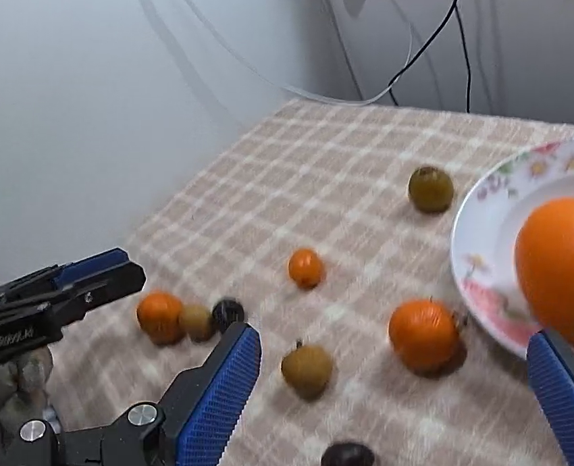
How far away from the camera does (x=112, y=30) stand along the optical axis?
403mm

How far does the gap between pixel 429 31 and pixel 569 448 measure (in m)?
0.539

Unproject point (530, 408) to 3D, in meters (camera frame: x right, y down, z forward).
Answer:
(0.109, 0.085, 0.158)

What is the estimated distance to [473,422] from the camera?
0.167m

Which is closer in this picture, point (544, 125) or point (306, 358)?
point (306, 358)

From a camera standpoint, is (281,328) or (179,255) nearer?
(281,328)

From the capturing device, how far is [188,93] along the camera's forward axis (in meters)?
0.489

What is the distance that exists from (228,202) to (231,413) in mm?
340

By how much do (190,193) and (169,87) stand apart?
131 mm

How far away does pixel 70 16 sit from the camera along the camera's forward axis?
36.5 cm

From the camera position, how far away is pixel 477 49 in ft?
1.478

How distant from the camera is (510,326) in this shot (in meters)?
0.169

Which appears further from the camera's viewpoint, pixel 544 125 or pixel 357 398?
pixel 544 125

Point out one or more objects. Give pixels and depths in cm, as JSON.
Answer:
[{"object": "small mandarin", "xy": [306, 266], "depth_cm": 28.2}, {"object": "brown fruit", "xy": [306, 370], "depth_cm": 21.1}, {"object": "dark fruit", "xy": [347, 463], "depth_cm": 16.7}, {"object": "greenish-brown fruit", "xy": [429, 189], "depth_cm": 27.6}, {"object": "flowered plate", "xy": [475, 227], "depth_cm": 22.3}]

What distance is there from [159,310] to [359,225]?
164 millimetres

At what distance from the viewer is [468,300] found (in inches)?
7.20

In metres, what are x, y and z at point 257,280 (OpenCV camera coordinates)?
(-0.023, 0.036, 0.316)

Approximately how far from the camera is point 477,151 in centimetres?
31.4
